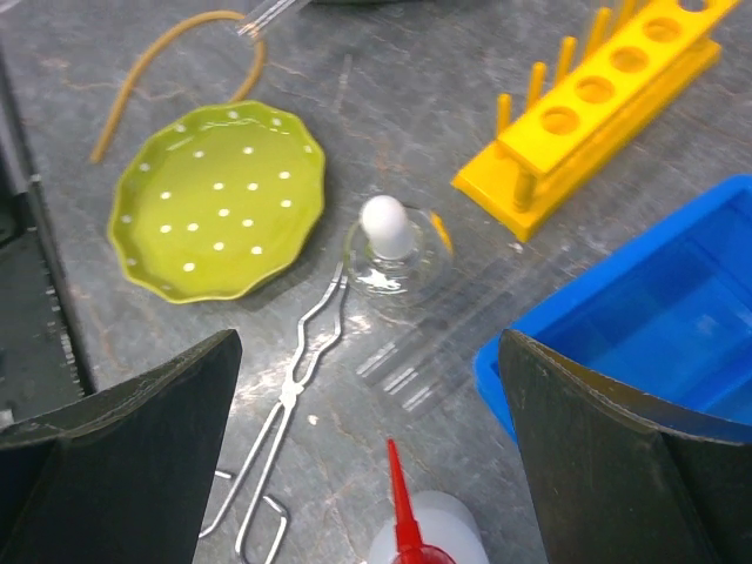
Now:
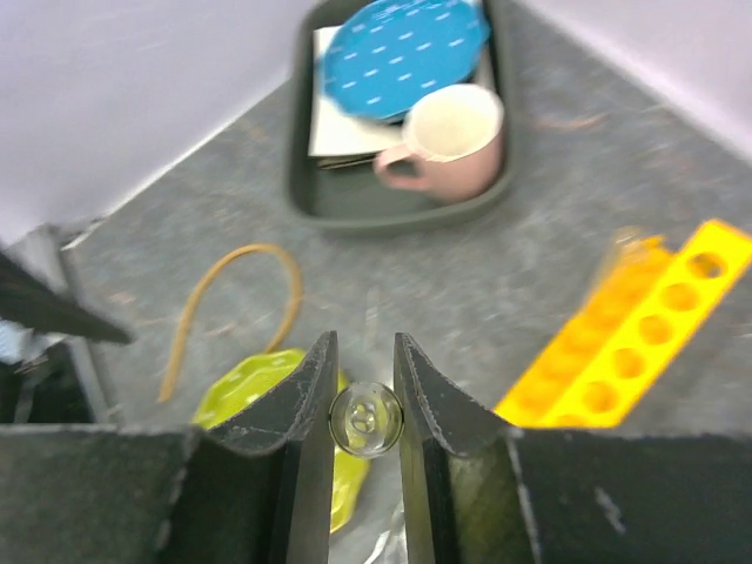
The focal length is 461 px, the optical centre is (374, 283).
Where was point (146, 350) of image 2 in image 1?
[79, 114]
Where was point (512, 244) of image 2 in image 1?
[506, 18]
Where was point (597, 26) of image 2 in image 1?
out of view
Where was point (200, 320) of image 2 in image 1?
[147, 85]
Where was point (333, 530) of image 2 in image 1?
[276, 272]
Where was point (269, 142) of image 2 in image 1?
out of view
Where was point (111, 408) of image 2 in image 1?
[32, 174]
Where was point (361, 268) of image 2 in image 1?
[337, 37]
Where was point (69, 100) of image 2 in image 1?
out of view
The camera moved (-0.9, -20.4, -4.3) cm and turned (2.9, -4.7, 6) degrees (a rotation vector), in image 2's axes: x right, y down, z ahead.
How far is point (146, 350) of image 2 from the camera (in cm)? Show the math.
Same point in image 1: (79, 114)
Lens distortion: small
With the camera's turn undone = (79, 114) rotated by (-2.9, 4.7, -6) degrees = (120, 175)
Shift in y = 175 - 350 = -175 px
Pixels from centre = 175 - 283 = -108 px
Depth = (focal length · move down - pixels from centre · move ahead) / shift = (461 · (-20.4) - (-108) · (-4.3)) / (-175) = (-9404.4 - 464.4) / (-175) = -9868.8 / (-175) = 56.4 cm
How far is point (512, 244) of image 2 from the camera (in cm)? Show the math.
Same point in image 1: (506, 18)
Lens distortion: small
With the camera's turn undone = (506, 18) rotated by (-2.9, 4.7, -6) degrees = (516, 28)
Shift in y = 28 - 244 = -216 px
Pixels from centre = 28 - 283 = -255 px
Depth = (focal length · move down - pixels from centre · move ahead) / shift = (461 · (-20.4) - (-255) · (-4.3)) / (-216) = (-9404.4 - 1096.5) / (-216) = -10500.9 / (-216) = 48.6 cm
